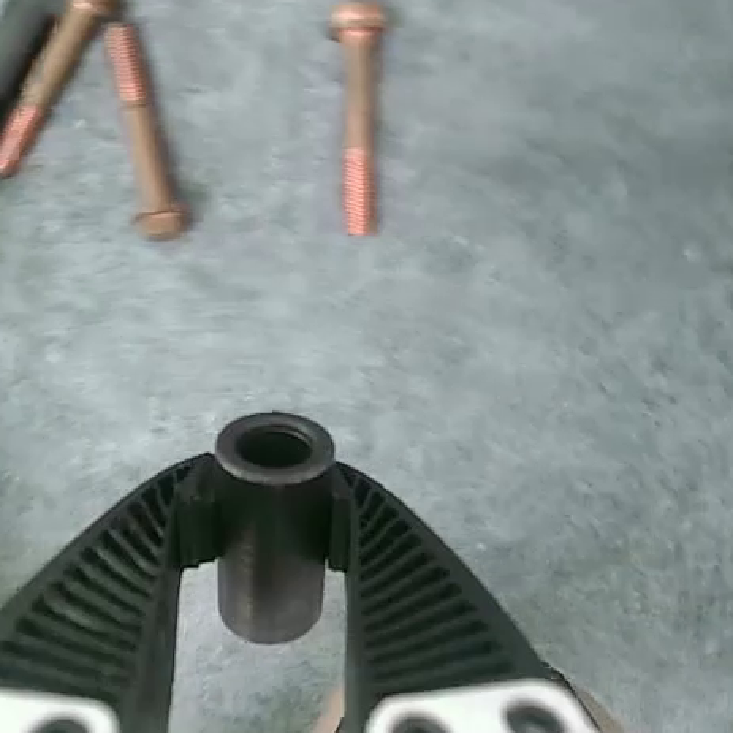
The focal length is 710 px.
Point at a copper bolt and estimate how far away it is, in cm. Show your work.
Location: (162, 219)
Opposite edges: (109, 26), (166, 237)
Apparent size = √((166 - 109)² + (237 - 26)²) = 219 px
Actual size ≈ 7.5 cm
Distance = focal length × actual size / apparent size = 710 × 7.5 / 219 = 24.3 cm
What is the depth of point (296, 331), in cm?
25.7
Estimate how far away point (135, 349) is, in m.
0.265
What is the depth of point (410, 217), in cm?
24.8
